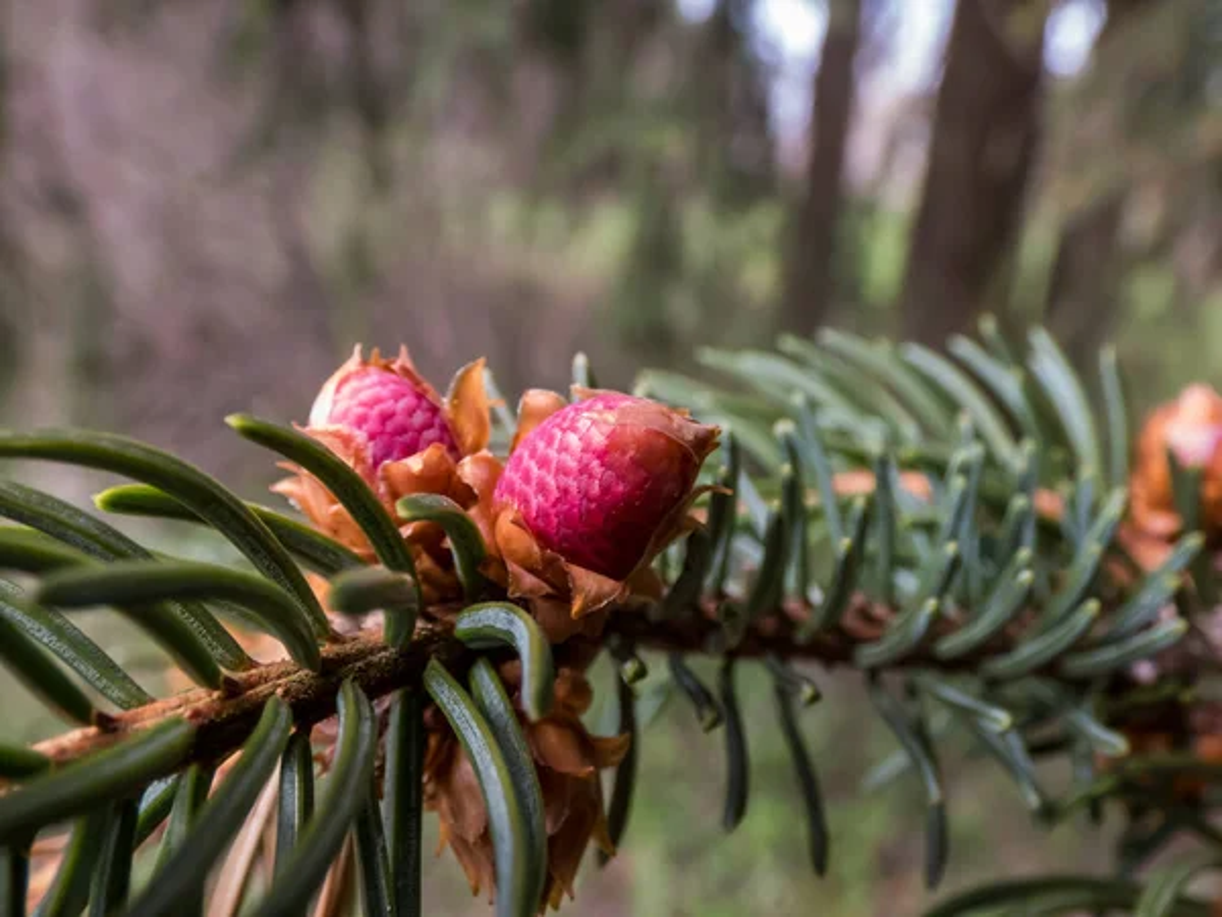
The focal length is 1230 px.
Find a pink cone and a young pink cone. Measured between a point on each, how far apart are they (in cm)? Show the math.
Pink cone: at (605, 479), depth ≈ 8.2 cm
Young pink cone: at (398, 449), depth ≈ 9.2 cm
Difference in the image plane ≈ 1.6 cm
Depth difference = 9.2 - 8.2 = 1.0 cm
Distance = sqrt(difference in the image plane^2 + depth difference^2) = sqrt(1.6^2 + 1.0^2) = 1.9 cm
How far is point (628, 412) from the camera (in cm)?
8.3
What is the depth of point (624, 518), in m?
0.083
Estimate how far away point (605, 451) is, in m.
0.082
